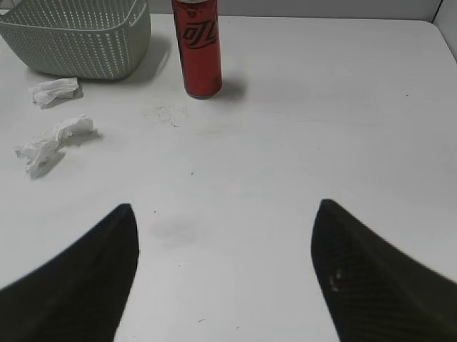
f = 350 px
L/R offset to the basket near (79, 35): left: 189 mm
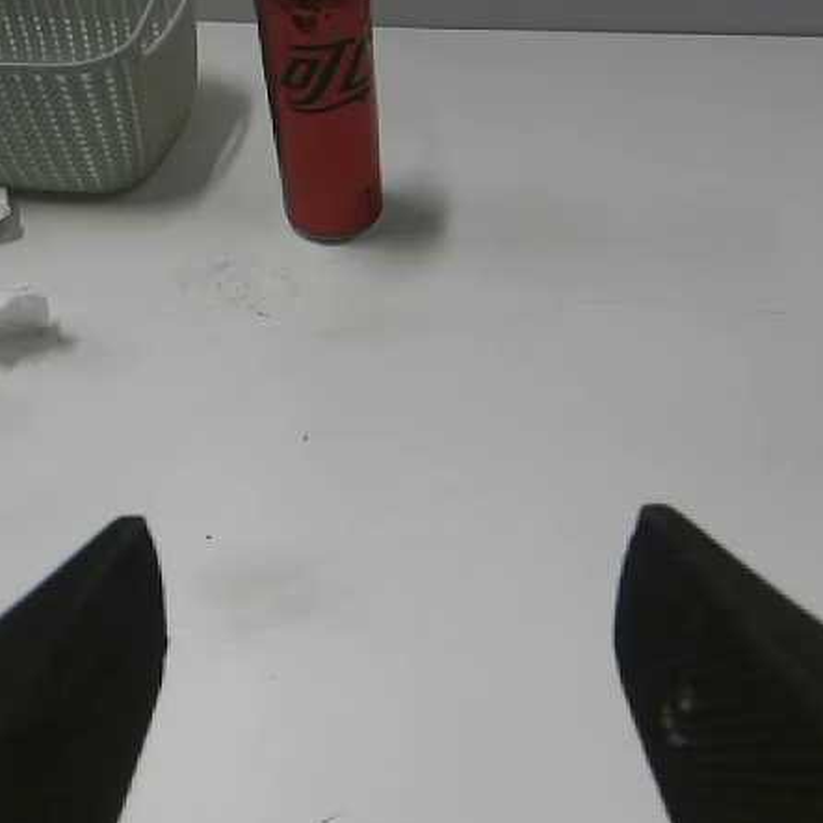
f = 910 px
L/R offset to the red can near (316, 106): left: 32 mm
